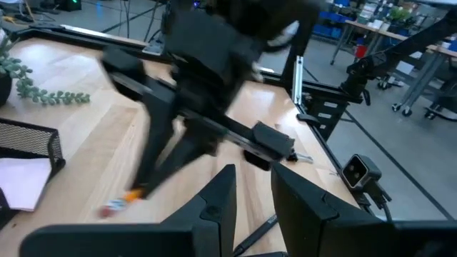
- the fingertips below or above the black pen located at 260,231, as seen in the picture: above
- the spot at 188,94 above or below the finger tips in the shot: above
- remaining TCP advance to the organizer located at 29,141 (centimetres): 15.4
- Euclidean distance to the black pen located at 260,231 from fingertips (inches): 7.7
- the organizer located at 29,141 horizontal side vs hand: left
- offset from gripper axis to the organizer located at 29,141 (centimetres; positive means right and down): [-25.0, 5.0]
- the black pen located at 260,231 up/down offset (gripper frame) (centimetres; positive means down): 15.1
